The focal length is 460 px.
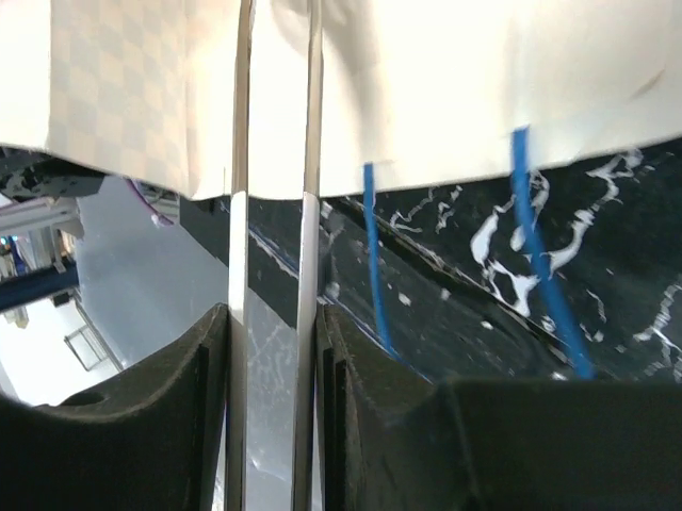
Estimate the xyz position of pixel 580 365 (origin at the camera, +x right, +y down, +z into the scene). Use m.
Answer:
(0.106, 0.050, 0.215)

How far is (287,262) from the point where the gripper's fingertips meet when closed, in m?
0.19

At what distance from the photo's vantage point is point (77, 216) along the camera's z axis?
68.8 cm

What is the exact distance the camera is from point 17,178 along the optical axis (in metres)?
0.31

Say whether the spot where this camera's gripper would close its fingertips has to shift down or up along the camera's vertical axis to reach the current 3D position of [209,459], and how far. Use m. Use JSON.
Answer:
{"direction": "down", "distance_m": 0.031}

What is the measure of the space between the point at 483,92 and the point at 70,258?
2.690 ft

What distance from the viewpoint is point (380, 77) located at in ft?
0.72

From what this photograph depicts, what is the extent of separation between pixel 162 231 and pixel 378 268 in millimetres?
296

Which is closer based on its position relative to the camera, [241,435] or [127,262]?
[241,435]

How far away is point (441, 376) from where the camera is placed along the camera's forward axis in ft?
0.90

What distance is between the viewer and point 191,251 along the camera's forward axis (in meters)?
0.45

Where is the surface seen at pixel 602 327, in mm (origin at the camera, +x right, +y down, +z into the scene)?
(109, 30, 203)

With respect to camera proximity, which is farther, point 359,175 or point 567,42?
point 359,175

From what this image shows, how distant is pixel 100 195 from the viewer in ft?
1.92

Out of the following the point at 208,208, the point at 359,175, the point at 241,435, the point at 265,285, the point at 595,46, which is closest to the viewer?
the point at 241,435

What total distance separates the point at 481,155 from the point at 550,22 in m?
0.06

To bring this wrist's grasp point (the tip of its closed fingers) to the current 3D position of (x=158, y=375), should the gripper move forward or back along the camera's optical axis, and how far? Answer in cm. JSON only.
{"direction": "back", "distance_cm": 6.4}

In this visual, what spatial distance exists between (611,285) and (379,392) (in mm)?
158

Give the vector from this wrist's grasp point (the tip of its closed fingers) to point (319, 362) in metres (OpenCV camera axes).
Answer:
(0.015, 0.012, -0.016)

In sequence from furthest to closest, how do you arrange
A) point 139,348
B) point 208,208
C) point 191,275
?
point 139,348
point 191,275
point 208,208

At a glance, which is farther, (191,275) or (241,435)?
(191,275)

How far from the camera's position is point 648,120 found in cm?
17.0

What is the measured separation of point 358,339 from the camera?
0.358 ft

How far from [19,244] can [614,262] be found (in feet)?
3.77

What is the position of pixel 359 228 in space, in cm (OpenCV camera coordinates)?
(1.1, -1.7, 28.6)

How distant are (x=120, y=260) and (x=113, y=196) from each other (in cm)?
10.1

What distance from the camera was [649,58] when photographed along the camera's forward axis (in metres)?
0.16
